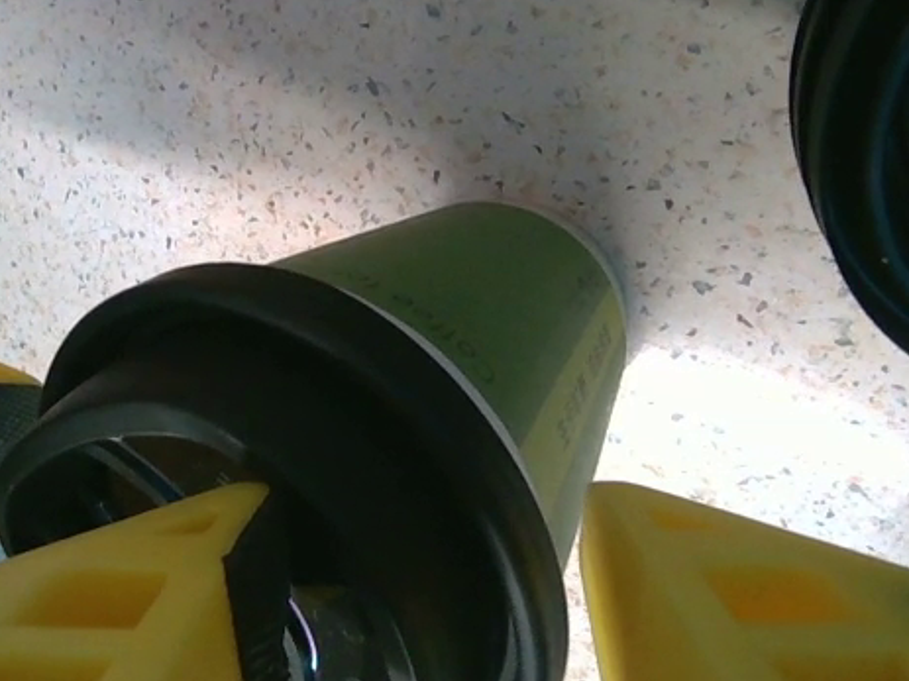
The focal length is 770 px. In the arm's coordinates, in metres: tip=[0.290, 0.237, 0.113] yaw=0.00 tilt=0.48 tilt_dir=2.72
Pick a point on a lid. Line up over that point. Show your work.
Lid: at (360, 420)
Going straight down, the gripper lands at: (432, 518)
Gap right in the image ≈ -0.008 m
Gap up in the image ≈ 0.012 m
Image right, in the arm's axes = (cos(yaw), sin(yaw)) = (cos(0.00), sin(0.00)) = (1.000, 0.000)
Image up, in the arm's axes = (-sin(yaw), cos(yaw)) = (0.000, 1.000)
Move = gap right * image right + gap up * image up = -0.008 * (1.000, 0.000) + 0.012 * (0.000, 1.000) = (-0.008, 0.012) m
Target = tip + move = (0.290, 0.237) + (-0.008, 0.012) = (0.282, 0.249) m
Distance to move = sqrt((-0.008)^2 + 0.012^2) = 0.014 m
Lined up before the move (within 0.02 m)? 0.014 < 0.02, so yes
